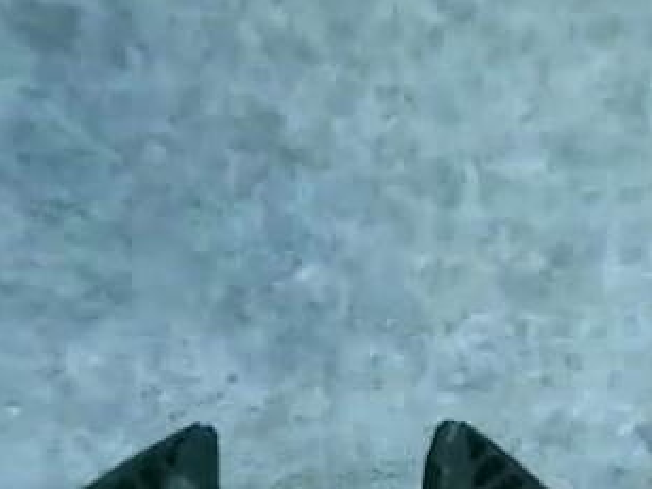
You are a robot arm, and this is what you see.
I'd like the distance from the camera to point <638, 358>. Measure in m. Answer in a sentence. From the viewpoint of this photo, point <638, 358> is 0.136 m away.
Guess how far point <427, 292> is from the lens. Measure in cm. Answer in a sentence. The depth of point <427, 292> is 13.1 cm.
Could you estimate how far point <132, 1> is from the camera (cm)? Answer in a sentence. Relative to the camera, point <132, 1> sits at a depth of 11.6 cm.
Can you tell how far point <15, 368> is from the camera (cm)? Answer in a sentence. Looking through the camera, point <15, 368> is about 13.3 cm away.
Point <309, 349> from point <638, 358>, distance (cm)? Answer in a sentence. The direct distance between point <309, 349> and point <638, 358> works out to 4.6 cm.
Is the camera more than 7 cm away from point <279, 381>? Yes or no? yes
